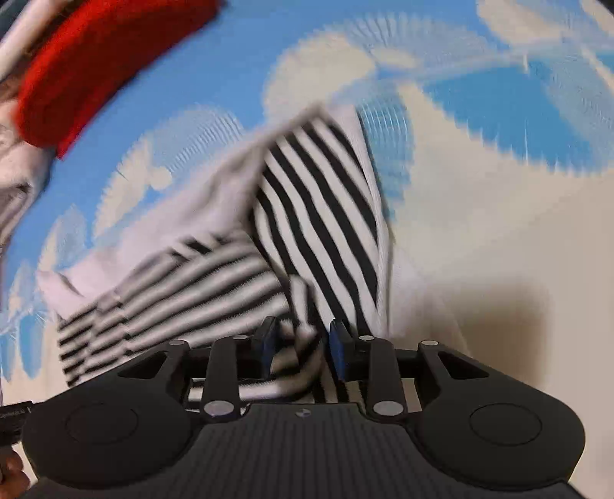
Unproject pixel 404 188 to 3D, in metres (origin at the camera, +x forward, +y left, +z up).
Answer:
(0.192, -0.071, 0.050)

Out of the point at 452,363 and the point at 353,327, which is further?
the point at 353,327

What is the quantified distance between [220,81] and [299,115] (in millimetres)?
184

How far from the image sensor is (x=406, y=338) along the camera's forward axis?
0.164 meters

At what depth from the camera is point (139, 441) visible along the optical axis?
1.62 inches

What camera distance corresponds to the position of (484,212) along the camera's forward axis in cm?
16.6

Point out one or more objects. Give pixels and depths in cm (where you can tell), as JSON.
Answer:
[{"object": "bolder striped panel", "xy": [322, 207], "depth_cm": 19.3}, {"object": "red cloth", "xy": [99, 65], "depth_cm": 39.0}, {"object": "striped garment", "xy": [215, 276]}]

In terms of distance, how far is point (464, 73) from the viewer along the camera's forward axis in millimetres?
197

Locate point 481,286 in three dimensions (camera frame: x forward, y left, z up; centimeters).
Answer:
(15.6, -11.1, -1.8)

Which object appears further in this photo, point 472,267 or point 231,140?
point 231,140

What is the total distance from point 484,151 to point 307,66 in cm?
20.8

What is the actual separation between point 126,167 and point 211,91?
170 mm

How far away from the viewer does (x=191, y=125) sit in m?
0.319

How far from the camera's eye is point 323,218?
19.1cm

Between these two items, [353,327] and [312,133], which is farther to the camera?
[312,133]

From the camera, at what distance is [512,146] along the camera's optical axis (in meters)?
0.167

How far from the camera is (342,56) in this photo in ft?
0.833

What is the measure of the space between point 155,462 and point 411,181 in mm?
208
